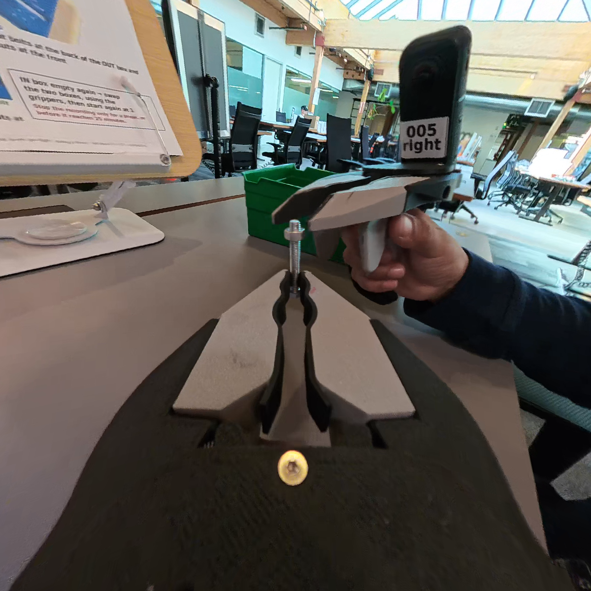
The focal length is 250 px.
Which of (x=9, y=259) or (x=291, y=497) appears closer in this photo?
(x=291, y=497)

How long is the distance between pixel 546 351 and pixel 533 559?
283mm

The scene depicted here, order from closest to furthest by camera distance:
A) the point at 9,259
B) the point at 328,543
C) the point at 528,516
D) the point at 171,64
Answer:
1. the point at 328,543
2. the point at 528,516
3. the point at 9,259
4. the point at 171,64

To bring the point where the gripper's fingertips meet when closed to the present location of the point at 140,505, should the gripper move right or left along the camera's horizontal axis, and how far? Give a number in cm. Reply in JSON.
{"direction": "left", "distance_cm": 2.7}

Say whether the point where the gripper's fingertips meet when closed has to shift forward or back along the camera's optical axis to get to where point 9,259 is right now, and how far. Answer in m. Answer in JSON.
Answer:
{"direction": "forward", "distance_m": 0.129}

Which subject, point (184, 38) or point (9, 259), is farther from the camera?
point (184, 38)

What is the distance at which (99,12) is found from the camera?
268 mm

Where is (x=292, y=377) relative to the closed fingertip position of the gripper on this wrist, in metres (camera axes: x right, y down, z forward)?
(-0.002, 0.086, 0.062)

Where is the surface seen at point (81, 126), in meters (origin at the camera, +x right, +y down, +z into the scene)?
(-0.216, -0.171, 0.251)

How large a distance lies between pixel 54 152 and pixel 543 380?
1.740ft

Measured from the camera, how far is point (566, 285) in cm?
236.1

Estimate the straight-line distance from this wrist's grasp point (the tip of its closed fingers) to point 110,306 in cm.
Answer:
21.2

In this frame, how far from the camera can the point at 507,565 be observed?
39 mm

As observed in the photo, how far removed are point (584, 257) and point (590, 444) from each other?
370.4 centimetres

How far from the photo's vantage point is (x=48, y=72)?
0.235m

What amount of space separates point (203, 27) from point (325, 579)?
1098mm

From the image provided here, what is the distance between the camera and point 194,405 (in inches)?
2.57

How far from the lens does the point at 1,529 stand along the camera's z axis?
0.119 meters

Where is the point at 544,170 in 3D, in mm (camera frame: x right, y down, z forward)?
(4819, -2411, 4789)

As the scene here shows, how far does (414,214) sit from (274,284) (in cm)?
14.1

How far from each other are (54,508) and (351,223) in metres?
0.216

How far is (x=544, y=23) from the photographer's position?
4553 mm

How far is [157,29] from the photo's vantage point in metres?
0.315

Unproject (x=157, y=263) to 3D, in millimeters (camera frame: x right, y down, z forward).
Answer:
(-182, -42, 327)

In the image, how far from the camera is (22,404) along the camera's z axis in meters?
0.165

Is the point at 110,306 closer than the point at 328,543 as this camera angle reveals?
No

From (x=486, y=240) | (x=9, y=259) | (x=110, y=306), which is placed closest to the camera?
(x=110, y=306)
